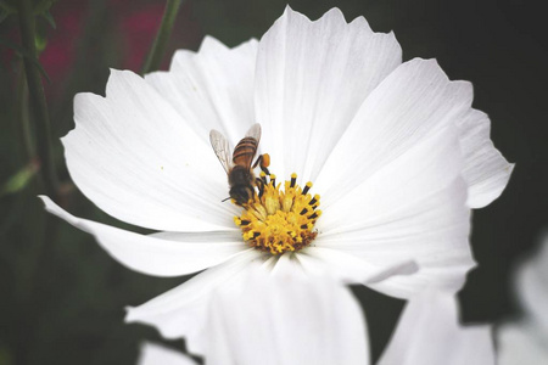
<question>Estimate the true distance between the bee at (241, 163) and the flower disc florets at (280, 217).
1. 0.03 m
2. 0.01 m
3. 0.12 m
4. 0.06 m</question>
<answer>2</answer>
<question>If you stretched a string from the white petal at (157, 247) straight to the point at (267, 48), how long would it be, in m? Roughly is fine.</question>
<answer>0.04 m</answer>
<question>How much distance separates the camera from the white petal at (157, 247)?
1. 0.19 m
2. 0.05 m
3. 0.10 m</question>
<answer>1</answer>
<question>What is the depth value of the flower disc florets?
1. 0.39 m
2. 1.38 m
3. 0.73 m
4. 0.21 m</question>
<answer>4</answer>
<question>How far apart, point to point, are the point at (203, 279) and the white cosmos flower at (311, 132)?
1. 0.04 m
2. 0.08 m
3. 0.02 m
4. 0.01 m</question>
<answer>1</answer>
